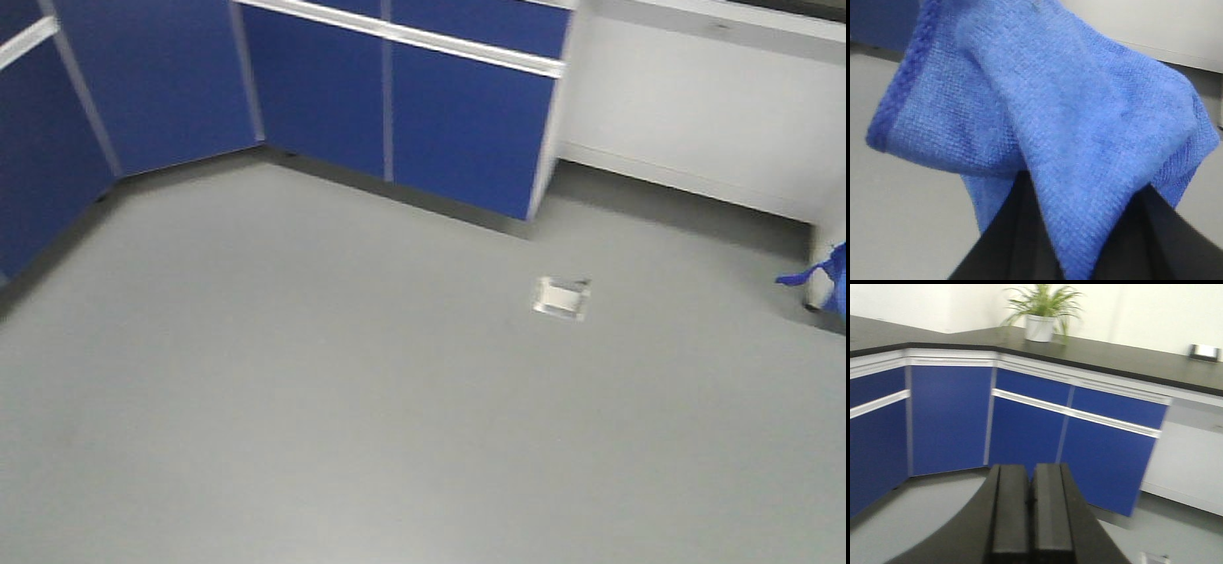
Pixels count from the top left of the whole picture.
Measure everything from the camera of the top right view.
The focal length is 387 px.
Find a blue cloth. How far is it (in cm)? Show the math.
Pixel: (1063, 99)
Opposite edges: (913, 35), (1135, 191)
Size in the image = sqrt((1135 - 913)^2 + (191 - 35)^2) = 271 px
Real size ≈ 7.2 cm
Depth = focal length * real size / size in the image = 387 * 7.2 / 271 = 10.3 cm
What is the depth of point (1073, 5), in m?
1.597
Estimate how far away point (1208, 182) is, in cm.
128.1
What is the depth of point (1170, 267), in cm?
6.7
